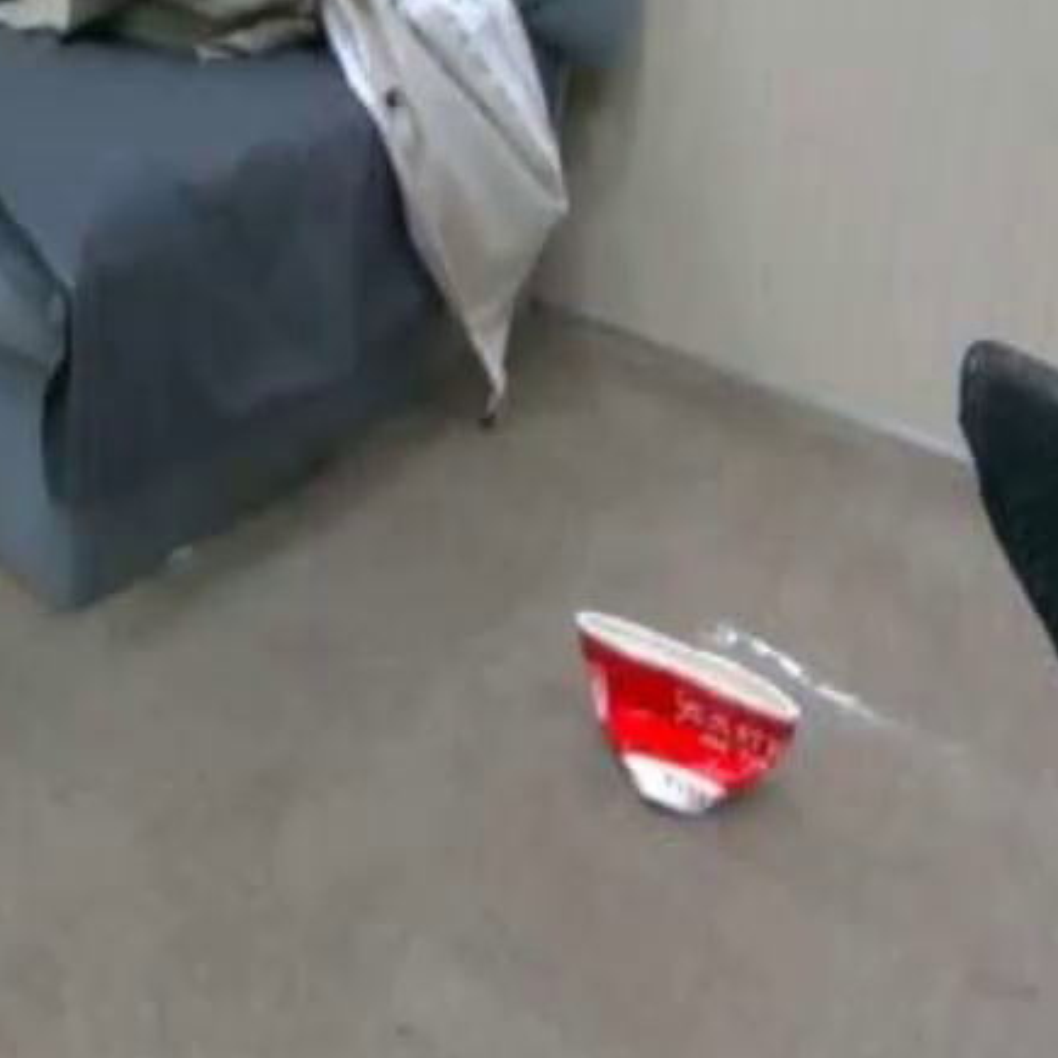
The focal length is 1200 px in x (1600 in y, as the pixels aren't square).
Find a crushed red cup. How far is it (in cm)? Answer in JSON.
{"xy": [696, 723], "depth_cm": 81.7}
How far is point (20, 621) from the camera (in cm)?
95.8
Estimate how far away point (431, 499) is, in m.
1.130
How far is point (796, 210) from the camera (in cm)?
127.8
